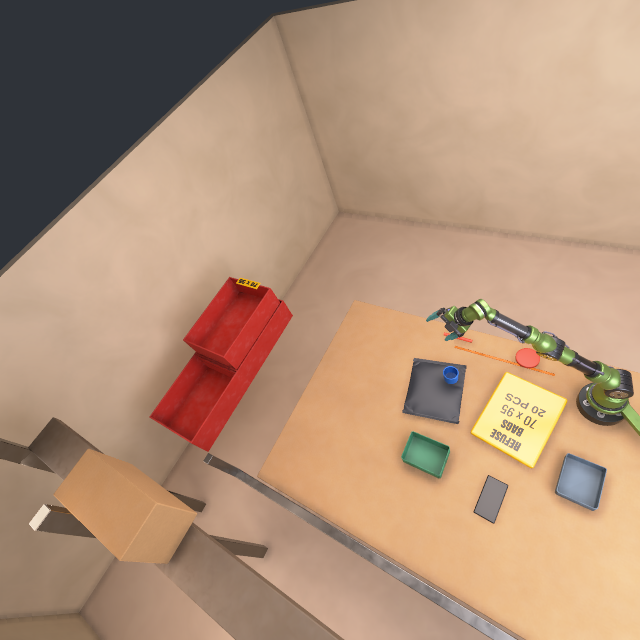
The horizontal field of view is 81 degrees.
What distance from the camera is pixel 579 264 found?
2716mm

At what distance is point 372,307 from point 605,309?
161.7 cm

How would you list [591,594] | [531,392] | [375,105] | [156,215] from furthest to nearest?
[375,105] → [156,215] → [531,392] → [591,594]

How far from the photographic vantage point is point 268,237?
3.037 metres

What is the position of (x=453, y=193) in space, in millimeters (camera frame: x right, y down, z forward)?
(1065, -1009, 2994)

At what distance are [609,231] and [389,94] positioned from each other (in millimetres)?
1810

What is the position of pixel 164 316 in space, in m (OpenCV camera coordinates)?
(-0.991, -0.022, 2.391)

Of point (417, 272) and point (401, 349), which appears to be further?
point (417, 272)

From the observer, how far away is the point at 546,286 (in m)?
2.698

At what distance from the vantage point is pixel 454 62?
7.314 ft

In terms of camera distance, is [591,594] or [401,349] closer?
[591,594]

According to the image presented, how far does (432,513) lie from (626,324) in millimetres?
1891

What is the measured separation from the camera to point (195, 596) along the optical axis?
1032 mm

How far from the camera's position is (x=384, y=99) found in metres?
2.626

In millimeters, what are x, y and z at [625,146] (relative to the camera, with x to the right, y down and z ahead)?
(1762, -1001, 2163)

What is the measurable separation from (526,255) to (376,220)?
1.351 meters

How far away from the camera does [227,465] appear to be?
173.9cm

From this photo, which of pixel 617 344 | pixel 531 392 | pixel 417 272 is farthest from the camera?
pixel 417 272

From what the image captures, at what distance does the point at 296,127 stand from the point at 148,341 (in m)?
1.993

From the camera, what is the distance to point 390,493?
159.6 cm

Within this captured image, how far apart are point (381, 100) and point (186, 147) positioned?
139.6 cm

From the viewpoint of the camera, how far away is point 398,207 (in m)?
3.402

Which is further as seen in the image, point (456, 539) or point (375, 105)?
point (375, 105)
